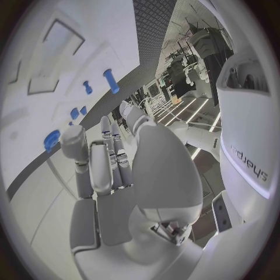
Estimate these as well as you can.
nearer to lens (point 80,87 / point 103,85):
point 80,87
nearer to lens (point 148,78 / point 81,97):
point 81,97
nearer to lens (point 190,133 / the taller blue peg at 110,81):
the taller blue peg at 110,81
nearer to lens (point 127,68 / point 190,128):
point 127,68
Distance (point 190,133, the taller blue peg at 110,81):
43.1 centimetres
